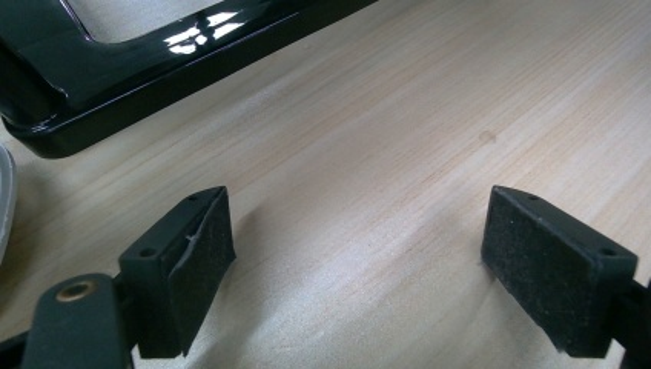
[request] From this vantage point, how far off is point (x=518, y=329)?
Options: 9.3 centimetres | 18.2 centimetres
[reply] 9.3 centimetres
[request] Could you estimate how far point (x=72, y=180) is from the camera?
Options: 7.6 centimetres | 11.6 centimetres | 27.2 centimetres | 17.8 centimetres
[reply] 11.6 centimetres
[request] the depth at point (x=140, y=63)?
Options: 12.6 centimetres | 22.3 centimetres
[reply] 12.6 centimetres
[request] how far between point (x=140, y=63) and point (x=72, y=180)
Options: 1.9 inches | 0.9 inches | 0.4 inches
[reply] 1.9 inches
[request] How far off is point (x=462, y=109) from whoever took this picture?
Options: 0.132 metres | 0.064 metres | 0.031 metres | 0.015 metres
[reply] 0.132 metres
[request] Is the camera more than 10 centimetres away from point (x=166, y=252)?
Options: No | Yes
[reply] No
